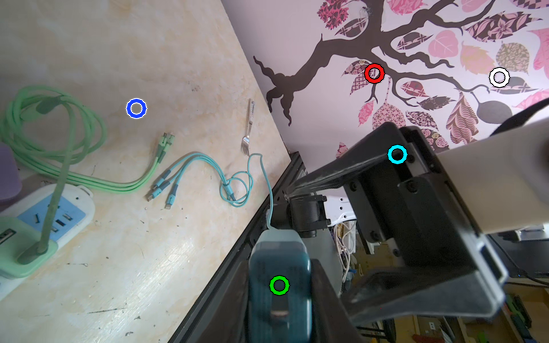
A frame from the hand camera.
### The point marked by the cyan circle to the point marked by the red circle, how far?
50.8 cm

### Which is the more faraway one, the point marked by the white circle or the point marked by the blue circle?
The point marked by the white circle

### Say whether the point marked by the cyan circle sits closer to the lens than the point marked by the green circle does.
No

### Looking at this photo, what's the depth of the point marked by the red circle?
55.6 cm

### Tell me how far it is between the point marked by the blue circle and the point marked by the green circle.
33.0 cm

